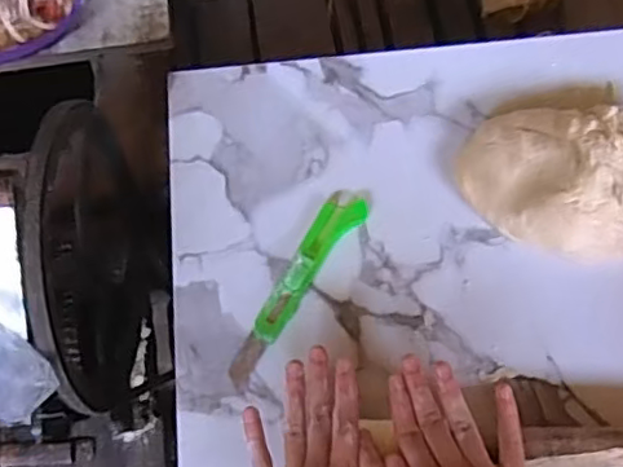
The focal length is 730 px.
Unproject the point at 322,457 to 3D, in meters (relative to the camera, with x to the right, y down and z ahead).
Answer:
(0.008, 0.162, 0.529)

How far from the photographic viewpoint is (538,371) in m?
0.588

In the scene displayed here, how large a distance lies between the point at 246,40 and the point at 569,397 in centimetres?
75.7

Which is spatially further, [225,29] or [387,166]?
[225,29]

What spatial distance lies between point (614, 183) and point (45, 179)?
433mm

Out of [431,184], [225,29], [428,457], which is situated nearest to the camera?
[428,457]

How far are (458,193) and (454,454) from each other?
224 mm

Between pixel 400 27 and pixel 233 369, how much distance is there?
70.7 cm

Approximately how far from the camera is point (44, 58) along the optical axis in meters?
0.958

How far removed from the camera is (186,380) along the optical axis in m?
0.600

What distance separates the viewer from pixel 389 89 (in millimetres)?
662

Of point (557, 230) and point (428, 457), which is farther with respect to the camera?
point (557, 230)

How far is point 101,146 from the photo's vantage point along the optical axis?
666mm

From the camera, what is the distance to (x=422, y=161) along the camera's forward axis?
64.4cm

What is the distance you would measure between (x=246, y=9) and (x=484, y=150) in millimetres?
644

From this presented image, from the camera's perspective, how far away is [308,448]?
1.747 feet

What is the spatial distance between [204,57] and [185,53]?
0.030 metres

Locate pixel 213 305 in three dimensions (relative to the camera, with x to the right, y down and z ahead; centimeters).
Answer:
(-8.1, 6.1, 61.6)

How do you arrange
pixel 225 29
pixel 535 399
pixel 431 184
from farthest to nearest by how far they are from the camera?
pixel 225 29
pixel 431 184
pixel 535 399

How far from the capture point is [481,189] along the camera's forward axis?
607 millimetres

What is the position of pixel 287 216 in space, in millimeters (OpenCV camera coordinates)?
(-21, -15, 637)

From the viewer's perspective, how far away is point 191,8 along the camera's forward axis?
1.127 meters

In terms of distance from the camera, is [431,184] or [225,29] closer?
[431,184]
